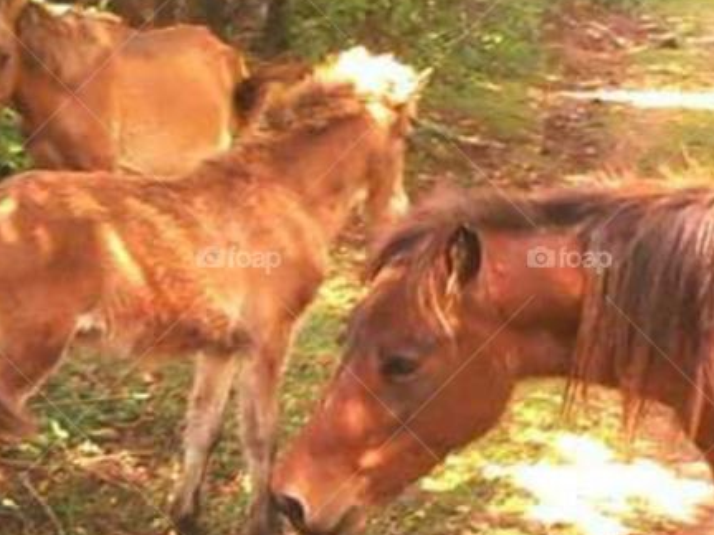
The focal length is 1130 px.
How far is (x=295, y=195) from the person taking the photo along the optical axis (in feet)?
17.3

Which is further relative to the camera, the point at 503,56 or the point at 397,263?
the point at 503,56

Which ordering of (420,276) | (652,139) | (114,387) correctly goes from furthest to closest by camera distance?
1. (652,139)
2. (114,387)
3. (420,276)

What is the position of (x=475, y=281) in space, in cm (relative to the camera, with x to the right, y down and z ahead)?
(35, 5, 354)

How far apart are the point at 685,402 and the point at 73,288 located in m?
2.27

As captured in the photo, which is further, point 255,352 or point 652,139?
point 652,139

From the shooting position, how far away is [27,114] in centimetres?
751

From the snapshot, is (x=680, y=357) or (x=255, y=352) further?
(x=255, y=352)

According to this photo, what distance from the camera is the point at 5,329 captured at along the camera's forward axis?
14.0 feet

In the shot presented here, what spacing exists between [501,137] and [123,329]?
7764 mm

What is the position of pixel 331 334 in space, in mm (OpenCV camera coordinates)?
(-169, 430, 7265)

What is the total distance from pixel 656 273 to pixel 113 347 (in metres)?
2.19

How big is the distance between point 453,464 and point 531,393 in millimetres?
1220

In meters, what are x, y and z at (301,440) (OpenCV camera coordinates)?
(-0.18, 0.57, 3.72)

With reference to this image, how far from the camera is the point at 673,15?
2087cm

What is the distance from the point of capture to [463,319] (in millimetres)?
3551

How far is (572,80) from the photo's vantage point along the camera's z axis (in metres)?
14.9

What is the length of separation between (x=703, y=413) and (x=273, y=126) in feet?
8.51

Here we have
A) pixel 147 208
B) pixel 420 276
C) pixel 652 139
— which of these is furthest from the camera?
pixel 652 139

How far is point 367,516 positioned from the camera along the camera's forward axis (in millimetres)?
3832

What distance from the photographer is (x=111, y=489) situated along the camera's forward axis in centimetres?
531

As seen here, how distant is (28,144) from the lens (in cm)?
755

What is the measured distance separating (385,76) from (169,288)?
1.74 m
